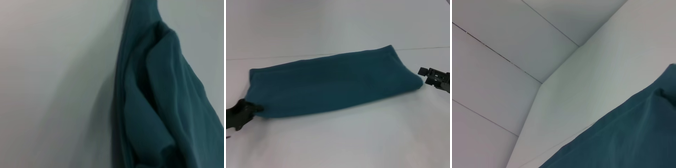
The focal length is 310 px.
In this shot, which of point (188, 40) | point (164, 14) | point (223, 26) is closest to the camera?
point (164, 14)

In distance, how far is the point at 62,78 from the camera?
179 millimetres

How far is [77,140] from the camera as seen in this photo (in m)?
0.181

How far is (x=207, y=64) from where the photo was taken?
1.520ft

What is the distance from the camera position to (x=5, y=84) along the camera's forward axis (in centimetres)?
14.4

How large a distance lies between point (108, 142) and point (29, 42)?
8.7 centimetres

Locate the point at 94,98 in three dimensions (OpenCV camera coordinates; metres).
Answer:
(-0.011, 0.010, 0.202)

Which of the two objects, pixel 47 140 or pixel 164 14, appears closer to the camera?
pixel 47 140

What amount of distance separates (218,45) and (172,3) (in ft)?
0.722

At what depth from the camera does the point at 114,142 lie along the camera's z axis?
0.214 metres

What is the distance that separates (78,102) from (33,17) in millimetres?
56

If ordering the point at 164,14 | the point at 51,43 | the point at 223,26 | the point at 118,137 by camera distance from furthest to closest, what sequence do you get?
1. the point at 223,26
2. the point at 164,14
3. the point at 118,137
4. the point at 51,43

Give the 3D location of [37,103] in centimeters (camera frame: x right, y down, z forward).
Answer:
(-3.8, 1.0, 15.9)

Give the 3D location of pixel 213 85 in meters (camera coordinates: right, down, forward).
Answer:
(0.157, 0.002, 0.474)

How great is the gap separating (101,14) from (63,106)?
8.4 cm

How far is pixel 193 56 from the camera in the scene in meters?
0.405

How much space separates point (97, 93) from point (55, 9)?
60mm

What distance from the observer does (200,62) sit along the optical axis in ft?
1.417

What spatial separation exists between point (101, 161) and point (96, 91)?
1.83 inches

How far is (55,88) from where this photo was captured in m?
0.172

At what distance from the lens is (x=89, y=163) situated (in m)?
0.186

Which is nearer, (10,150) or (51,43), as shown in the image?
(10,150)

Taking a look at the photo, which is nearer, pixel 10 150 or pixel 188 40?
pixel 10 150
